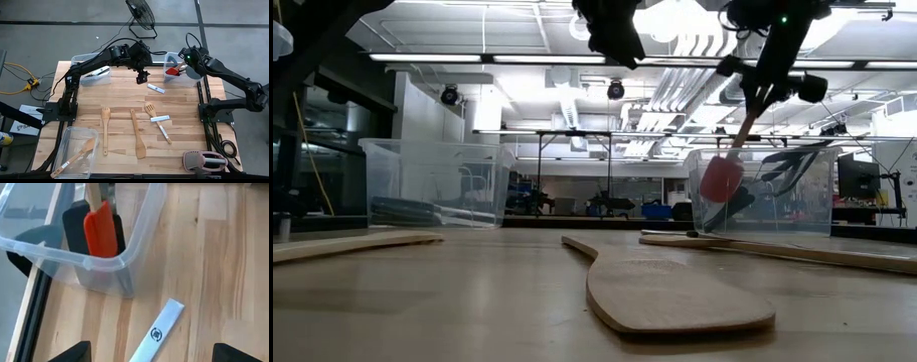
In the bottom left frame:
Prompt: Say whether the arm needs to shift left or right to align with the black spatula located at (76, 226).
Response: Left

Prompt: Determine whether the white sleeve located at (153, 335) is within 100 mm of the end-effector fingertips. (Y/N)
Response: N

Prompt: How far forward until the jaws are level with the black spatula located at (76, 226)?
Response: 286 mm

